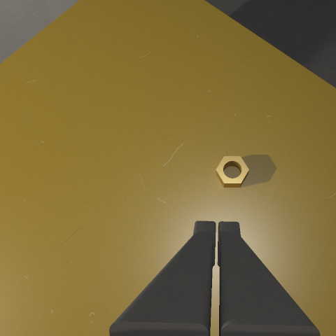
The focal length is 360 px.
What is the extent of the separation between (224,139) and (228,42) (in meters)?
0.140

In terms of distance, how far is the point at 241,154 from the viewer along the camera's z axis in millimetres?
419

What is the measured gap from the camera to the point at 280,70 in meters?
0.451

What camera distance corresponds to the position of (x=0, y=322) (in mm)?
392

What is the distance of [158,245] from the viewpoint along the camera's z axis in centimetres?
39.6

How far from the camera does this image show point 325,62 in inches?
44.32

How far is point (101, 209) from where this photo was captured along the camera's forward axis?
16.50 inches

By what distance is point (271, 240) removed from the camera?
0.381 meters

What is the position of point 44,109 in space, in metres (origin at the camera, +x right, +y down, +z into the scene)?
(-0.151, -0.072, 0.473)

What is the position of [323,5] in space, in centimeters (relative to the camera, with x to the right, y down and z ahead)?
(54.3, -57.1, 120.3)

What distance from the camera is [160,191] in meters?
0.417

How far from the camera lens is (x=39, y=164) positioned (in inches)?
17.62

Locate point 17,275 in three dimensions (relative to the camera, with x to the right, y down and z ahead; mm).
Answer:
(-156, 113, 406)
